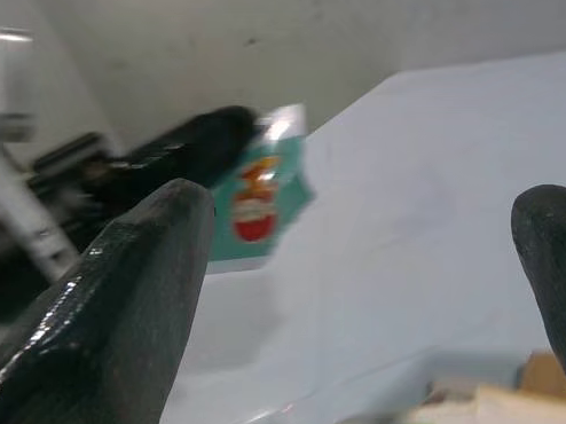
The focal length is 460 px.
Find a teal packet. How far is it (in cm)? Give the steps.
Location: (260, 198)
Edge pixels: (230, 172), (295, 216)
Size in pixels = √((295 − 230)² + (216 − 172)²) = 78 px
Physical size ≈ 3.7 cm
Depth = focal length × physical size / size in pixels = 460 × 3.7 / 78 = 21.8 cm
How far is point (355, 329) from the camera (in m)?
0.293
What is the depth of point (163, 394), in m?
0.076
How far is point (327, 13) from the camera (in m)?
0.850
